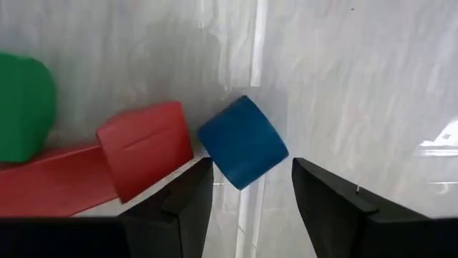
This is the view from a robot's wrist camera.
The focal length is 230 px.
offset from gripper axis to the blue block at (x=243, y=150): left 0.4cm / up 1.2cm
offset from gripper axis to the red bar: left 8.7cm / down 0.2cm
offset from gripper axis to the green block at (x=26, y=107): left 8.3cm / up 3.4cm
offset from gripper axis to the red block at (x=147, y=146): left 4.5cm / up 1.4cm
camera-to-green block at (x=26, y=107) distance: 8.3cm
